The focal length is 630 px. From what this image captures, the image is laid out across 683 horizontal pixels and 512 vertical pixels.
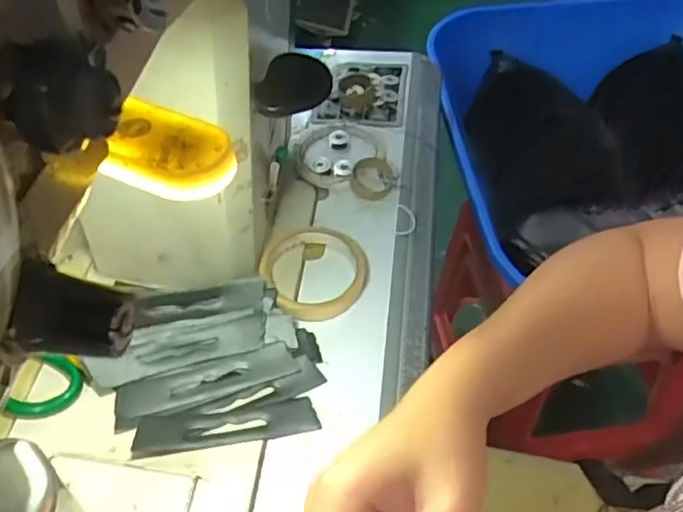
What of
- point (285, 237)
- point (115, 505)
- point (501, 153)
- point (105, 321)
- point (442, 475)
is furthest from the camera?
point (501, 153)

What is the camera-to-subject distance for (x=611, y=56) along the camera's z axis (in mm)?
938

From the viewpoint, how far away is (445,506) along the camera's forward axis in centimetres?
24.2

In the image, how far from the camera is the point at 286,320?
500 millimetres

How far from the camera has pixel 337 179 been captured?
0.617 meters

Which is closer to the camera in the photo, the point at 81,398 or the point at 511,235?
the point at 81,398

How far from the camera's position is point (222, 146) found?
0.730 ft

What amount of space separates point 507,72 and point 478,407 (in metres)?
0.736

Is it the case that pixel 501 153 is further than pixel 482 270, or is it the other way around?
pixel 482 270

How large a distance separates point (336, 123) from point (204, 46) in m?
0.340

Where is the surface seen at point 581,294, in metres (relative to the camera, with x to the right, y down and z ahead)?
(0.141, 0.022, 0.368)

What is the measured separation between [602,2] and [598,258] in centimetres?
66.1

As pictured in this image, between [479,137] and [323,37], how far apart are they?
4.048ft

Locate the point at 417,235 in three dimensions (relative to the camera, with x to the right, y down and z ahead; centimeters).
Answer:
(7.1, -1.9, 58.5)

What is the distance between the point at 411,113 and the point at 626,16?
0.438 m

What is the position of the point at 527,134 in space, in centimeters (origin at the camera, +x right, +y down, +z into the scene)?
(26.0, -17.1, 87.9)

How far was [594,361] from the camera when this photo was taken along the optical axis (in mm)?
394

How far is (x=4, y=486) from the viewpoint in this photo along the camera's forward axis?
10.26 inches

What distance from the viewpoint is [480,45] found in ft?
3.052

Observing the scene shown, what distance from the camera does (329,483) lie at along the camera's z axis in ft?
0.821

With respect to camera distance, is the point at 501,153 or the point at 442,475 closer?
the point at 442,475

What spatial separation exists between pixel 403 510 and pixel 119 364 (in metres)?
0.283

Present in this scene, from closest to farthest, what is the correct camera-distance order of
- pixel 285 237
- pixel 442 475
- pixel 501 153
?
pixel 442 475 → pixel 285 237 → pixel 501 153
